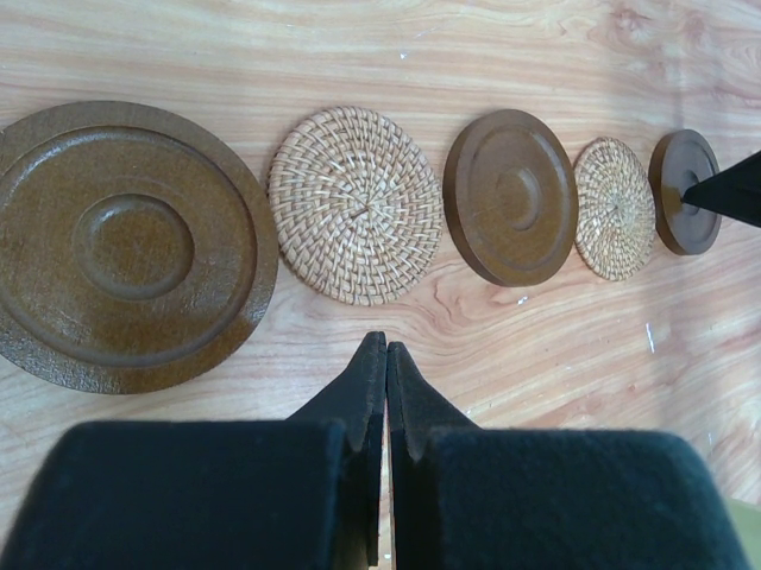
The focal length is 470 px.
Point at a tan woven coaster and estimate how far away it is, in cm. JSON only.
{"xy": [354, 192], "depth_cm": 22.9}
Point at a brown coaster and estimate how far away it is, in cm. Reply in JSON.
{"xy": [138, 261], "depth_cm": 17.7}
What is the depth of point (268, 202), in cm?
20.1
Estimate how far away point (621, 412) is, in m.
0.36
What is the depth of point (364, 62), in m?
0.24
